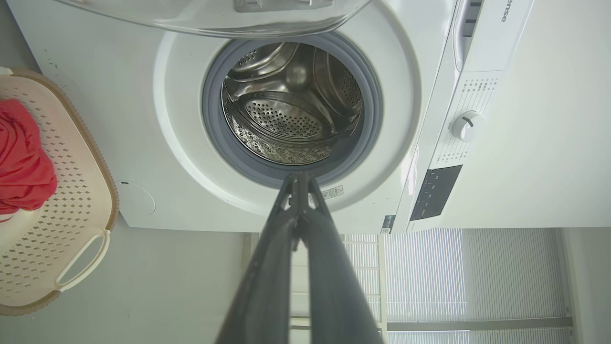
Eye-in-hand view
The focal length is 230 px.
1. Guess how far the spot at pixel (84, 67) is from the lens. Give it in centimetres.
Around 40.0 cm.
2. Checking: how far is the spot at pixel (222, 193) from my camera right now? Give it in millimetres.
Roughly 557 mm from the viewpoint.
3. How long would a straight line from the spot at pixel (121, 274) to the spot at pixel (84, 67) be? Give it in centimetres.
Looks like 56.0 cm.
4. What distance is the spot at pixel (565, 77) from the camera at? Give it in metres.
Approximately 0.423 m.
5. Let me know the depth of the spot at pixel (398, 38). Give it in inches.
The camera is 14.9 in from the spot at pixel (398, 38).
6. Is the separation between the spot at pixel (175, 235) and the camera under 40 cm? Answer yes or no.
no
